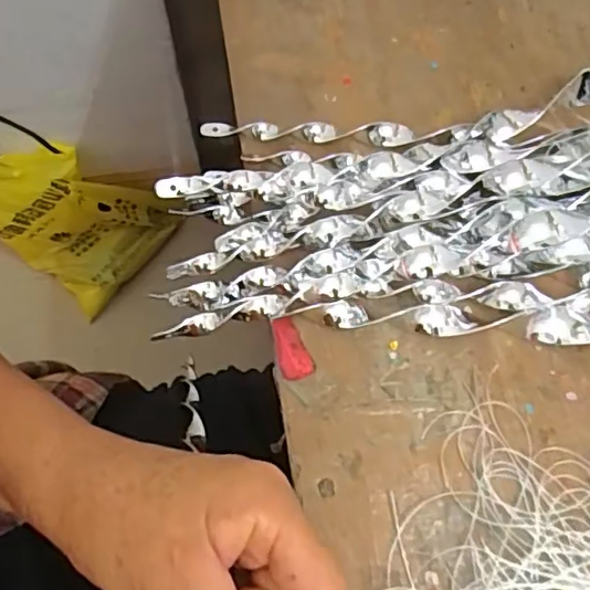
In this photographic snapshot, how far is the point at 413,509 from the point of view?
33.7 cm

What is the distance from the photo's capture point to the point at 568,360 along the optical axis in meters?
0.368

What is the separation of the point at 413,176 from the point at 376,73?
0.112 m

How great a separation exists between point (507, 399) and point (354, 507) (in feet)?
0.334

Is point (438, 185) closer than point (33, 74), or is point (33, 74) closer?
point (438, 185)

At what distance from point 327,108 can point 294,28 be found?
7.3 cm

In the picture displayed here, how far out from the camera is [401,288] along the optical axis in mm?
353

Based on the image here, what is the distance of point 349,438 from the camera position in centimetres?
34.8

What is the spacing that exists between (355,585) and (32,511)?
6.18 inches

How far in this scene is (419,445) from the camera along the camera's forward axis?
34.8 centimetres

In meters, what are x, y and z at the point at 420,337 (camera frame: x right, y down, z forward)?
(0.071, 0.022, 0.368)

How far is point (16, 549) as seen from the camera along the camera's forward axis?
0.507m

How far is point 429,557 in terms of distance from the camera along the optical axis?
1.080 feet

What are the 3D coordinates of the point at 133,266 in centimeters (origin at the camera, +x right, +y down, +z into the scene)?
(-28.2, -5.4, 111.0)

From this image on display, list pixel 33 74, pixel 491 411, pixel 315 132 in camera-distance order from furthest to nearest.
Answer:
1. pixel 33 74
2. pixel 315 132
3. pixel 491 411

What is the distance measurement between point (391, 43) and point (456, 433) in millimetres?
275

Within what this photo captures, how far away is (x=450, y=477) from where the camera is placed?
0.342m

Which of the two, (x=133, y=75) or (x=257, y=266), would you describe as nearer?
(x=257, y=266)

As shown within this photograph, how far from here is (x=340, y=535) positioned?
0.332 m

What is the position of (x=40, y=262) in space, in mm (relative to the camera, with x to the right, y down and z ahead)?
(-439, -60, 1094)

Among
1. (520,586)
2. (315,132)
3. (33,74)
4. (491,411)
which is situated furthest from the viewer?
(33,74)

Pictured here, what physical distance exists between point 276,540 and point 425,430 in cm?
13.5

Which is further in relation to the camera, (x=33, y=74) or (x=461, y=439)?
(x=33, y=74)
